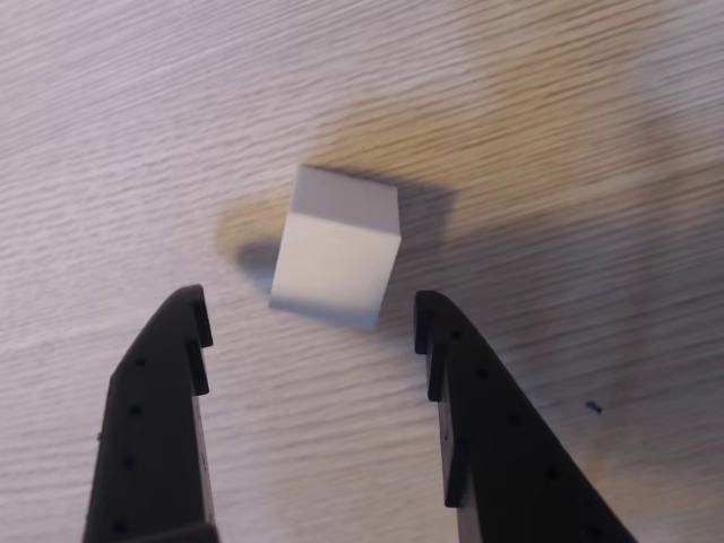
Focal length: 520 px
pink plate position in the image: no pink plate visible
